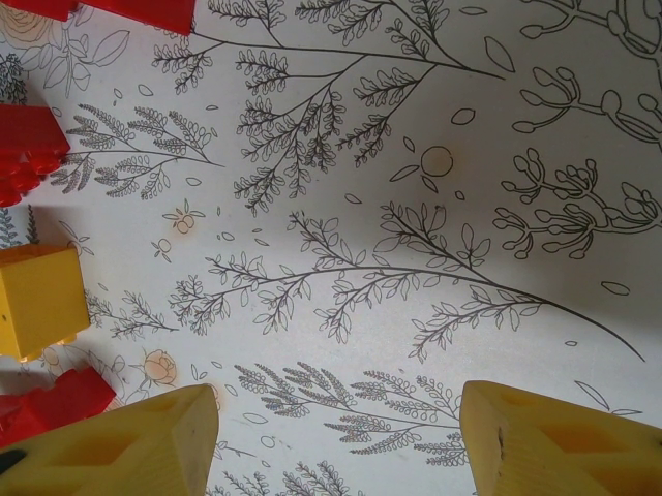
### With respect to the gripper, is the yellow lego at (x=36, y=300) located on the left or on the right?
left

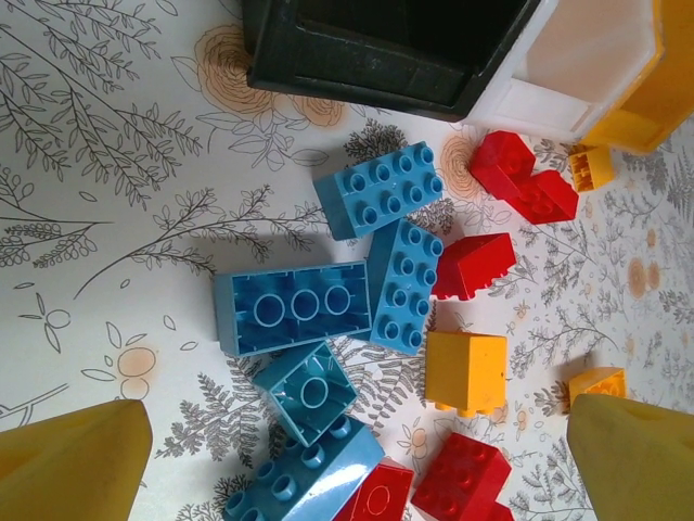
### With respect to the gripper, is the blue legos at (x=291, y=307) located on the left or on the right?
left

